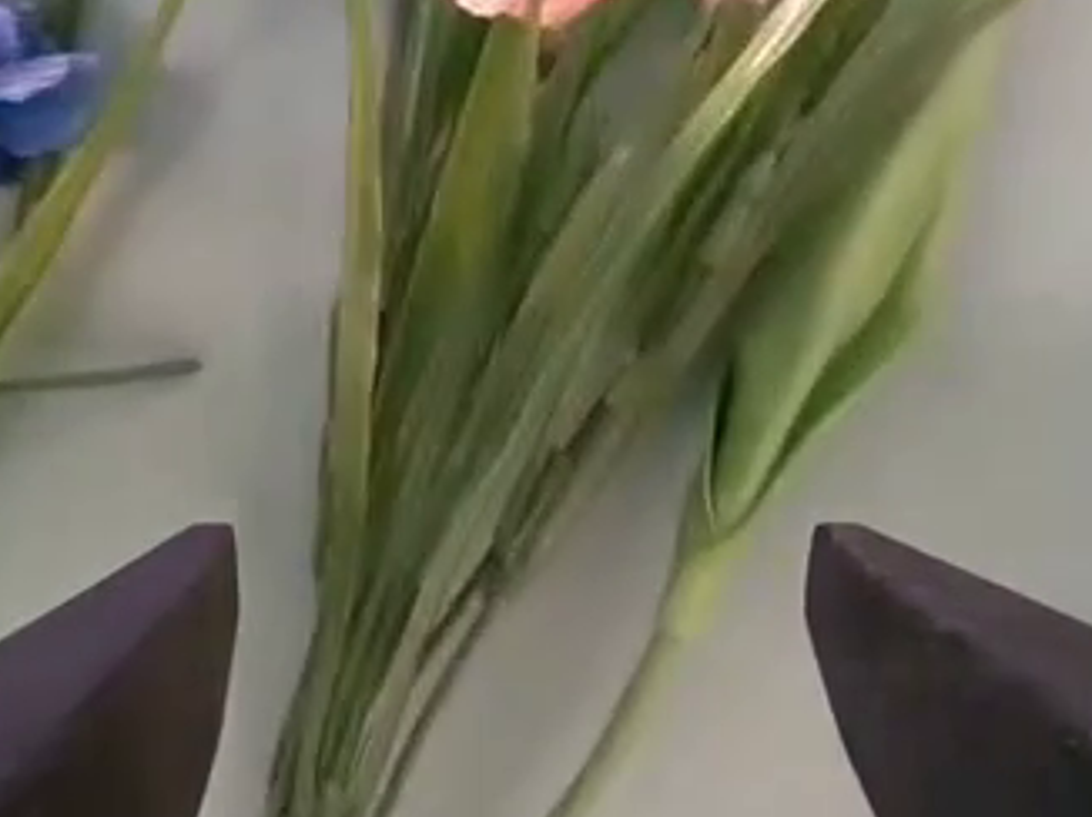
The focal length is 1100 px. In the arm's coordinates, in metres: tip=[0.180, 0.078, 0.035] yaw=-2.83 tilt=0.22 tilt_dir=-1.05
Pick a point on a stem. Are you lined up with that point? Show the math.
Stem: pixel (708, 560)
Spot straight below the gripper: (540, 498)
Error right in the image ≈ 0.022 m
Error up in the image ≈ -0.009 m
Image right, in the arm's axes = (cos(yaw), sin(yaw)) = (cos(-2.83), sin(-2.83)) = (-0.952, -0.307)
Image up, in the arm's axes = (-sin(yaw), cos(yaw)) = (0.307, -0.952)
Move = error right × image right + error up × image up = 0.022 × (-0.952, -0.307) + (-0.009) × (0.307, -0.952) = (-0.024, 0.002) m
New position = tip + move = (0.180, 0.078) + (-0.024, 0.002) = (0.156, 0.080) m
Distance to move = √((-0.024)² + 0.002²) = 0.024 m
Lined up (within 0.02 m)? 0.024 ≥ 0.02, so no
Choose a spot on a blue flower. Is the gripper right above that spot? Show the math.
Blue flower: pixel (18, 92)
Spot straight below the gripper: (540, 498)
Error right in the image ≈ -0.067 m
Error up in the image ≈ 0.052 m
Image right, in the arm's axes = (cos(yaw), sin(yaw)) = (cos(-2.83), sin(-2.83)) = (-0.952, -0.307)
Image up, in the arm's axes = (-sin(yaw), cos(yaw)) = (0.307, -0.952)
Move = error right × image right + error up × image up = -0.067 × (-0.952, -0.307) + 0.052 × (0.307, -0.952) = (0.080, -0.029) m
New position = tip + move = (0.180, 0.078) + (0.080, -0.029) = (0.260, 0.049) m
Distance to move = √(0.080² + (-0.029)²) = 0.085 m
Lined up (within 0.02 m)? 0.085 ≥ 0.02, so no
